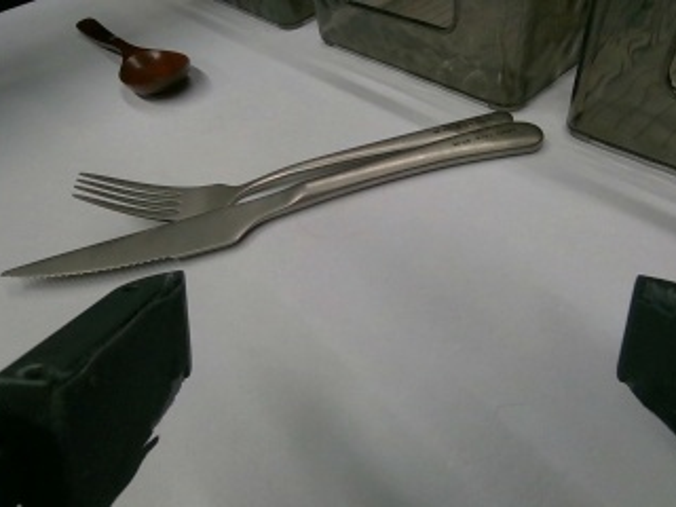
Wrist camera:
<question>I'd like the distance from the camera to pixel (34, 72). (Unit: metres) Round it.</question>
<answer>From where the picture was taken, pixel (34, 72) is about 0.35 metres away.</answer>
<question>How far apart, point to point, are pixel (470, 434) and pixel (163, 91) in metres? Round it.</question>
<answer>The segment joining pixel (470, 434) and pixel (163, 91) has a length of 0.27 metres.</answer>
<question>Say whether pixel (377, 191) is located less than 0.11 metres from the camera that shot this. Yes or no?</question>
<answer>No</answer>
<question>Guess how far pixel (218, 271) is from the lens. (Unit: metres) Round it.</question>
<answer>As far as I can tell, pixel (218, 271) is 0.18 metres from the camera.</answer>
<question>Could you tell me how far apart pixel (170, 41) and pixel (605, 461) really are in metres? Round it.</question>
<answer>The straight-line distance between pixel (170, 41) and pixel (605, 461) is 0.36 metres.</answer>
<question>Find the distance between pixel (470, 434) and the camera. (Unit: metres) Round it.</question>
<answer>Relative to the camera, pixel (470, 434) sits at a depth of 0.12 metres.</answer>
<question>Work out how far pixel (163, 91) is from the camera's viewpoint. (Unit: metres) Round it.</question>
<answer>Pixel (163, 91) appears at a camera distance of 0.29 metres.</answer>
